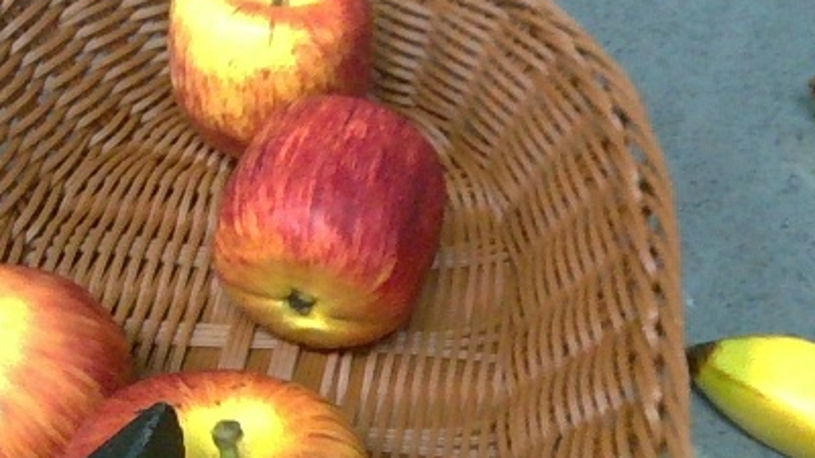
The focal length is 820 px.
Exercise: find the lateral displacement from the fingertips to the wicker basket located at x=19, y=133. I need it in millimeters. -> Roughly 149 mm left.
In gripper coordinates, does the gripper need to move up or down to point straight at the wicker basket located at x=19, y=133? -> Move the gripper down.
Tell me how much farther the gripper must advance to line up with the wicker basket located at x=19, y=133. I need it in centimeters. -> Roughly 17.7 cm.
